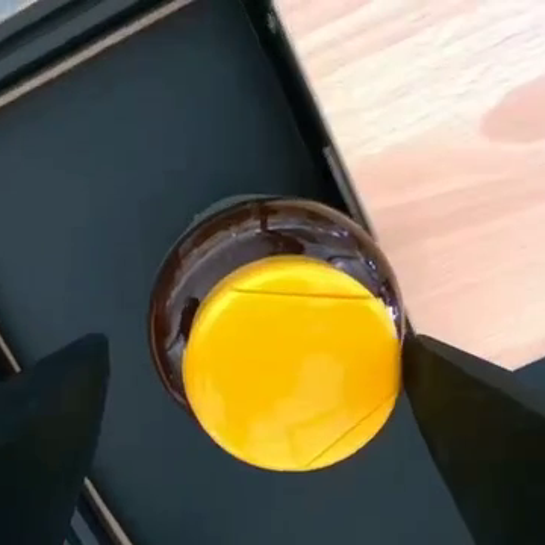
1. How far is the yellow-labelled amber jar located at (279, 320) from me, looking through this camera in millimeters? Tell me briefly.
105 millimetres.
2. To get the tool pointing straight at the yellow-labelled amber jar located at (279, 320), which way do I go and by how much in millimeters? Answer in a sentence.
Correction is 4 millimetres to the right and 11 millimetres up.
